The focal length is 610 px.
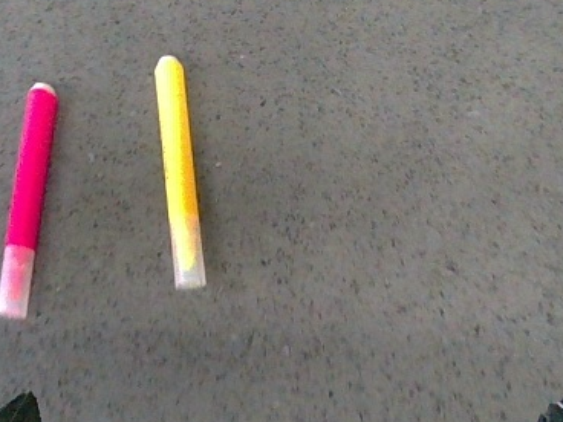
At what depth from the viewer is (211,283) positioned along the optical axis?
0.305 m

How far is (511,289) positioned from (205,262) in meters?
0.150

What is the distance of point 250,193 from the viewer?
0.323 meters

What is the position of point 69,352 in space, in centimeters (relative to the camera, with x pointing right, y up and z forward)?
(-10.6, -7.1, 29.3)

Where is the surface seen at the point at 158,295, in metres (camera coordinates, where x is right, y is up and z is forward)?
(-0.063, -0.043, 0.303)

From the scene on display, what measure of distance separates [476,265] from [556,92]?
0.348 feet

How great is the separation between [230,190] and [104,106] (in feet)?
0.296

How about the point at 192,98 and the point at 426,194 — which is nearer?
the point at 426,194

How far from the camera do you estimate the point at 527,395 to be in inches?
11.10

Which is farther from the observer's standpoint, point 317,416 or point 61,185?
point 61,185

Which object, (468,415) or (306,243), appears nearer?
(468,415)

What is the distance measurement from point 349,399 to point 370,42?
0.643ft

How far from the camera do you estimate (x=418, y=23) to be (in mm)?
358

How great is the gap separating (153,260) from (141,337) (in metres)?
0.040

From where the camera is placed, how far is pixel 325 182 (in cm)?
32.4

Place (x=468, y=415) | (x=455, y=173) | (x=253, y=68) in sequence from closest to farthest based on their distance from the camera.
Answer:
(x=468, y=415) < (x=455, y=173) < (x=253, y=68)

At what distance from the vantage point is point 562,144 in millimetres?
328

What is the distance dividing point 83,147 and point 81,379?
0.422ft

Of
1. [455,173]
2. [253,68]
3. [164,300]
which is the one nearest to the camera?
[164,300]

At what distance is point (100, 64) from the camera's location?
35.6 cm

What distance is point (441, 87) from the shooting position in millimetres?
342

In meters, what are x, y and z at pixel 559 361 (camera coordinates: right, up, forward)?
(0.129, -0.071, 0.288)

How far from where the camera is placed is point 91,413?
0.281 metres
